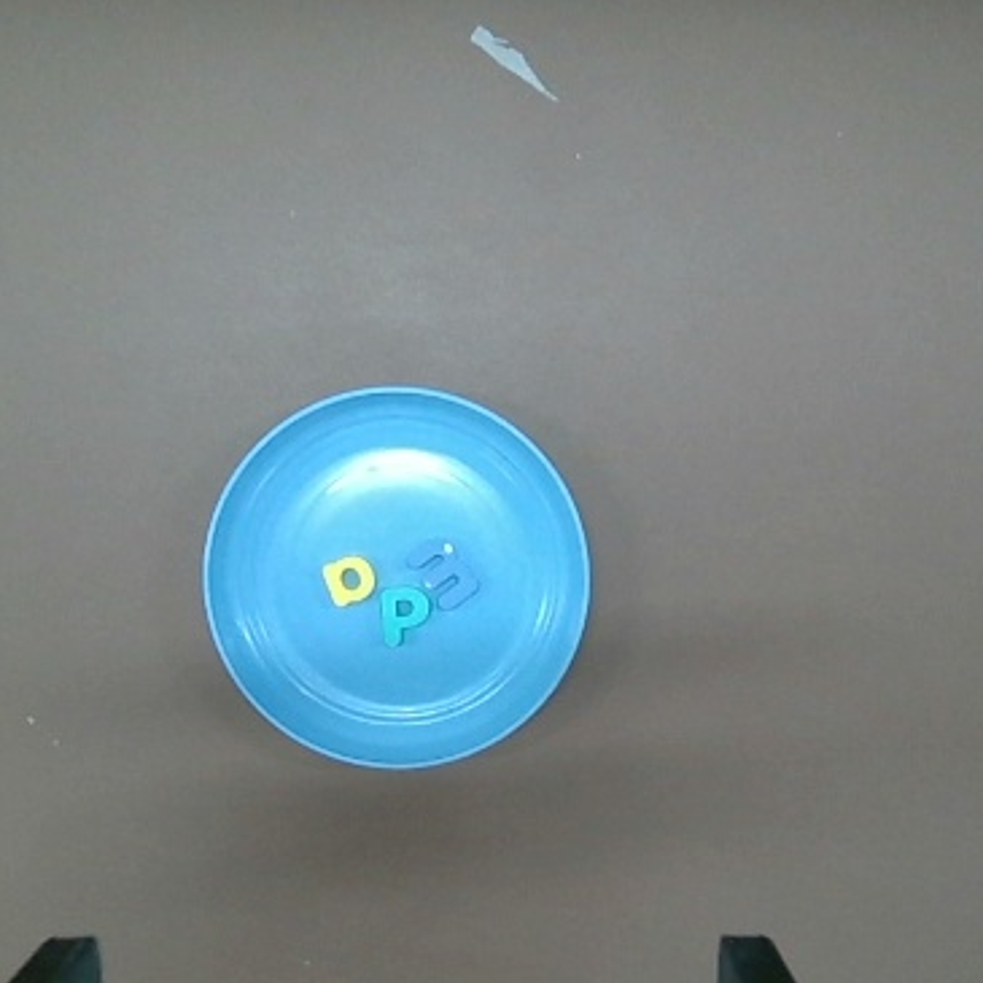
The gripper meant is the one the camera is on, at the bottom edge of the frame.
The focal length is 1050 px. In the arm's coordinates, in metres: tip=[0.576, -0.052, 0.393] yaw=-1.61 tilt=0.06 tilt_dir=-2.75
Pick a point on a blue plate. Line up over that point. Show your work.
Blue plate: pixel (397, 566)
Going straight down, the gripper lands at: (443, 580)
Gap right in the picture ≈ -0.024 m
Gap up in the picture ≈ 0.008 m
Picture right, in the arm's axes = (cos(yaw), sin(yaw)) = (cos(-1.61), sin(-1.61)) = (-0.039, -0.999)
Picture up, in the arm's axes = (-sin(yaw), cos(yaw)) = (0.999, -0.039)
Move = gap right · picture right + gap up · picture up = -0.024 · (-0.039, -0.999) + 0.008 · (0.999, -0.039) = (0.009, 0.024) m
New position = tip + move = (0.576, -0.052) + (0.009, 0.024) = (0.585, -0.028) m
Distance to move = √(0.009² + 0.024²) = 0.026 m
Lined up already (within 0.02 m)? 0.026 ≥ 0.02, so no
